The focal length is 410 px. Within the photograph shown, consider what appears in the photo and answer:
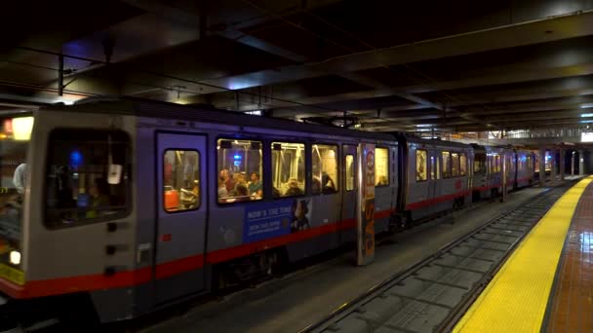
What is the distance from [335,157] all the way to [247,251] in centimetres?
294

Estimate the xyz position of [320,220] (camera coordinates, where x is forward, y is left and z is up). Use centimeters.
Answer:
(776, -46, -103)

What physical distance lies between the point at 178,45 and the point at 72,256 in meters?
7.14

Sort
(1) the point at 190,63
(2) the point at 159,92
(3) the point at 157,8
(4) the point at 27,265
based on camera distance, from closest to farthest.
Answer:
1. (4) the point at 27,265
2. (3) the point at 157,8
3. (1) the point at 190,63
4. (2) the point at 159,92

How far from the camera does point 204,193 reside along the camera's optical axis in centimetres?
544

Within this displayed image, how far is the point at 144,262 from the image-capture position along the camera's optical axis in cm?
475

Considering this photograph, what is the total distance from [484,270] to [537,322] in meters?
2.76

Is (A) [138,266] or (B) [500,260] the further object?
(B) [500,260]

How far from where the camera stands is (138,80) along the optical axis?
1441 cm

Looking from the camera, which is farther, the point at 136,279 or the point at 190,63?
the point at 190,63

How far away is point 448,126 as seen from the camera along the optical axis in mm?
29562

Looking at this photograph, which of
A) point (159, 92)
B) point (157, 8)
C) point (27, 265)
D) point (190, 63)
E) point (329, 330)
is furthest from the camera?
point (159, 92)

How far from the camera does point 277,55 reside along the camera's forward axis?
1088cm

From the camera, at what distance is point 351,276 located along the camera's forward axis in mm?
7398

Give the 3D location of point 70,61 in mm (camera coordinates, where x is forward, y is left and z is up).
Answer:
(11891, 6595, 3063)

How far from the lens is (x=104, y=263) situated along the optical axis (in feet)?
14.7

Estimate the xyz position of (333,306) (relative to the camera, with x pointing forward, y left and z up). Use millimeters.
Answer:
(5906, -531, -2031)

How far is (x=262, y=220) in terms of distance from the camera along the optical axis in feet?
21.0

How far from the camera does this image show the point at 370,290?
247 inches

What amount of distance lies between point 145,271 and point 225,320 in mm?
1314

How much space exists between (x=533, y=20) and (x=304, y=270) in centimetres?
643

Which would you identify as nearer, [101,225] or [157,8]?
[101,225]

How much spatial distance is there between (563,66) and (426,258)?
7.64m
